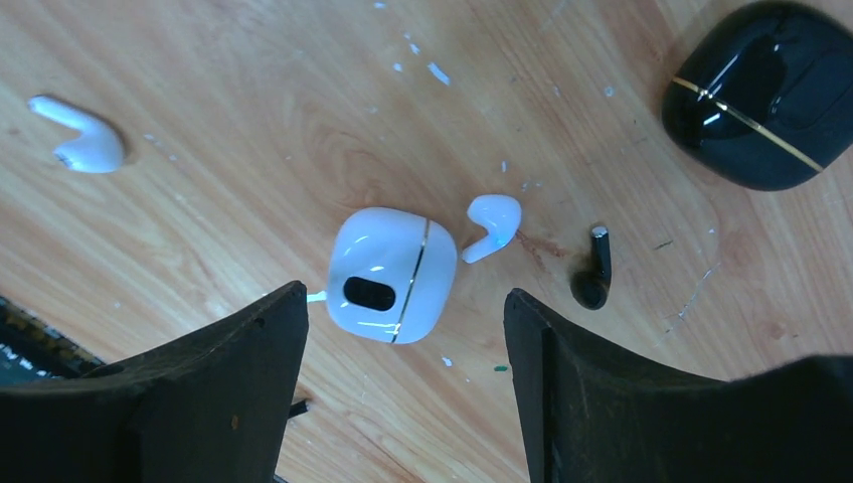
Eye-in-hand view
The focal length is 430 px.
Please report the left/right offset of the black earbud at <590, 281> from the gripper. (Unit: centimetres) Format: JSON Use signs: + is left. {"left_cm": -7.0}
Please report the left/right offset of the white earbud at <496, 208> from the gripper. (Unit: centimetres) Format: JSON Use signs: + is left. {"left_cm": -3.1}
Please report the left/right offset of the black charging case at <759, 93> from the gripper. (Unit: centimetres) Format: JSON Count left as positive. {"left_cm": -9.6}
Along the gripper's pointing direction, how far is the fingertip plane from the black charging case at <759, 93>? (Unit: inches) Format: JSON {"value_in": 0.9}
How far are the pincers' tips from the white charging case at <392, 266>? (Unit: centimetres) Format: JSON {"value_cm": 1.0}
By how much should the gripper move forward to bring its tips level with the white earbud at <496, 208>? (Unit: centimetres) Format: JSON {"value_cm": 2.1}
